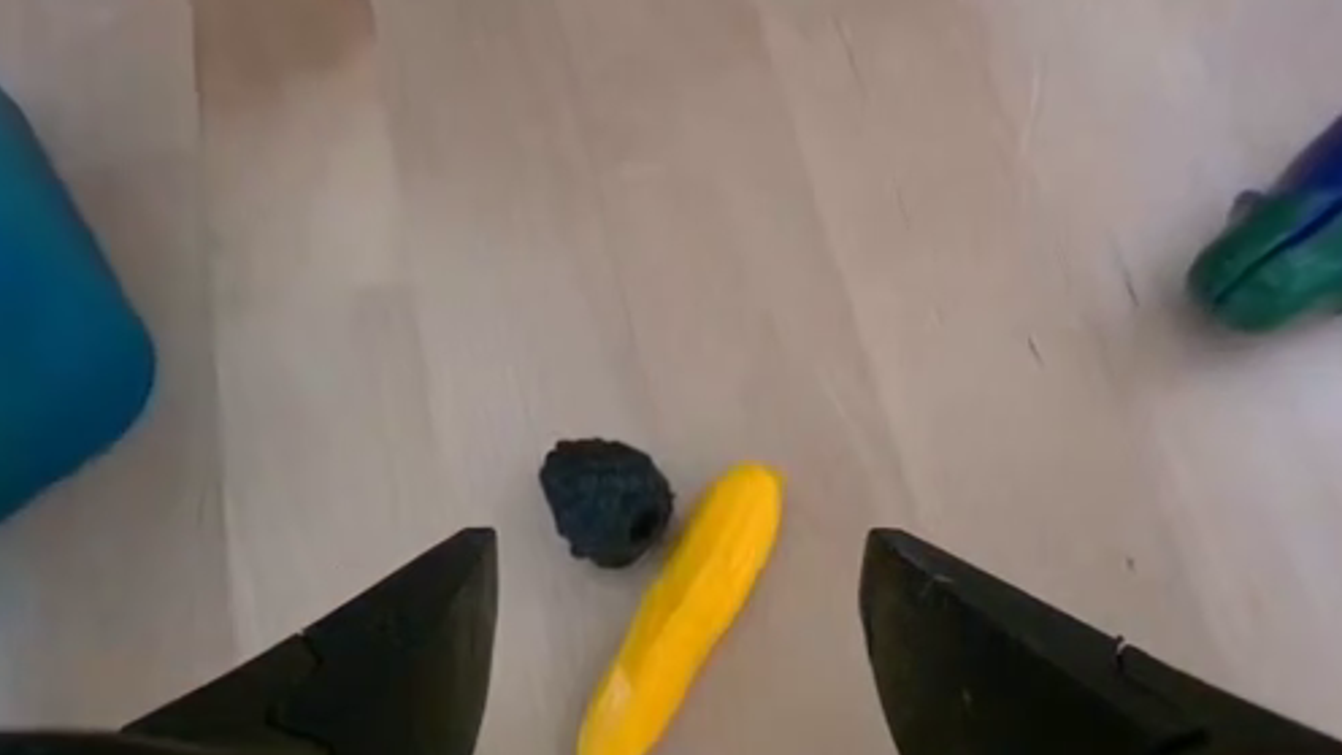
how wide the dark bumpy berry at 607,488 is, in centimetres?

Approximately 2.1 centimetres.

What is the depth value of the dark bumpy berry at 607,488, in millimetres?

Approximately 159 millimetres.

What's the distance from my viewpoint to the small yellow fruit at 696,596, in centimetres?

Approximately 15.8 centimetres.

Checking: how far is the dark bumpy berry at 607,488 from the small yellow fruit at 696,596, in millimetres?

Approximately 25 millimetres.

